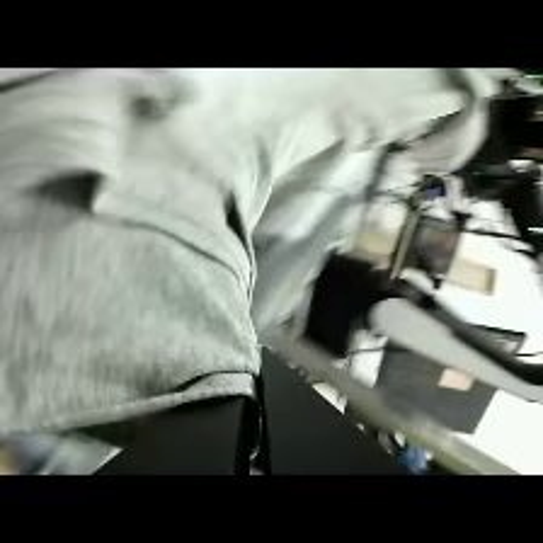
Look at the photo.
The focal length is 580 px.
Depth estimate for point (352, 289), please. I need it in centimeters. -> 74.6 centimeters
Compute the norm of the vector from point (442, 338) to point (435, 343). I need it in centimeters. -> 1.1 centimeters
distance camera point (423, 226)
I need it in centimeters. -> 307.6 centimeters
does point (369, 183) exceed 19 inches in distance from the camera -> yes
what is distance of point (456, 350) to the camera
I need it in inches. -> 27.3 inches
